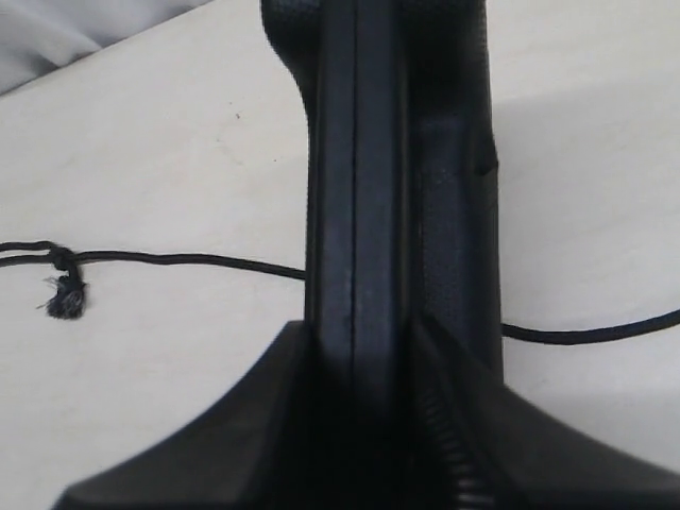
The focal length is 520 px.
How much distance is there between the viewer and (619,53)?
34.0cm

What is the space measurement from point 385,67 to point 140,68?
0.447 m

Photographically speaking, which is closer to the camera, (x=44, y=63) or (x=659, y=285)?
(x=659, y=285)

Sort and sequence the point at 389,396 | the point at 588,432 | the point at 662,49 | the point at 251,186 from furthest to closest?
1. the point at 251,186
2. the point at 662,49
3. the point at 588,432
4. the point at 389,396

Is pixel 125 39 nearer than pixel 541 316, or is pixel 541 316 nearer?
pixel 541 316

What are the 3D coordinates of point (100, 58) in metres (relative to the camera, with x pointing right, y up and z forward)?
(-0.239, 0.173, 0.530)

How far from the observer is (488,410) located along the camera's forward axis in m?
0.076

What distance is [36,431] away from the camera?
426 millimetres

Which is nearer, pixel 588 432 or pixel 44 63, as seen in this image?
pixel 588 432

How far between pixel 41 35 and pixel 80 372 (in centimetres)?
31.5

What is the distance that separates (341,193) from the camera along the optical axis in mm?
118

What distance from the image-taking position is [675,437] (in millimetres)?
272

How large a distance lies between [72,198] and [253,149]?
0.620 ft

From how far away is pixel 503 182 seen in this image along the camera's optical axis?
343 millimetres

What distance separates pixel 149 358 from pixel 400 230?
34.5cm

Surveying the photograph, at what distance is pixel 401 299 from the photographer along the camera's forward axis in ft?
0.365

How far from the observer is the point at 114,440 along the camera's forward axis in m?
0.396

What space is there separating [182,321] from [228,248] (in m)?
0.066

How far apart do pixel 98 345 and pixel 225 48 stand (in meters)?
0.277

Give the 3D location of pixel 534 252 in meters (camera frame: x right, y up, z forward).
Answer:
(0.121, -0.013, 0.323)

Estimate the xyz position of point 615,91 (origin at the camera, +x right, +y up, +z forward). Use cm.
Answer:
(17.5, 8.8, 33.4)

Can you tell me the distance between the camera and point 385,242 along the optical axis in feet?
0.372

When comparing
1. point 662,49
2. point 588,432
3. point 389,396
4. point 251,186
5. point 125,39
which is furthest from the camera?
point 125,39
